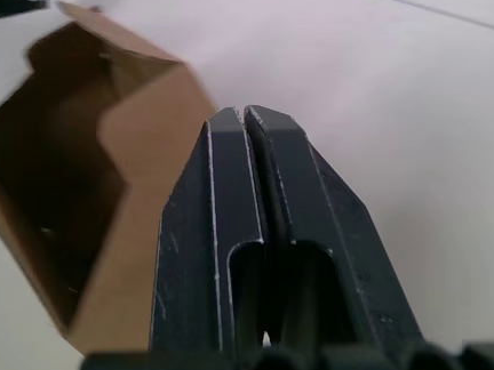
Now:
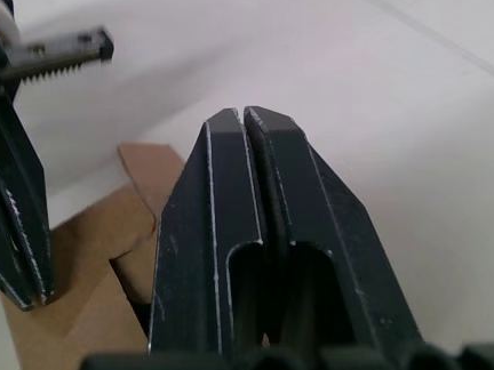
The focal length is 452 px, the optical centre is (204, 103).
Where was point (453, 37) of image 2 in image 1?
out of view
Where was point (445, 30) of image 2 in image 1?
out of view
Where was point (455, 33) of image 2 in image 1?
out of view
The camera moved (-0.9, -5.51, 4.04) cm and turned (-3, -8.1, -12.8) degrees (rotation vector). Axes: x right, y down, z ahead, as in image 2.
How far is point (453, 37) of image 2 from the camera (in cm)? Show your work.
Same point in image 1: out of view, so can't triangulate
Depth ≈ 28.6 cm
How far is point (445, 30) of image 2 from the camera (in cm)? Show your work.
Same point in image 1: out of view, so can't triangulate
Depth ≈ 29.3 cm
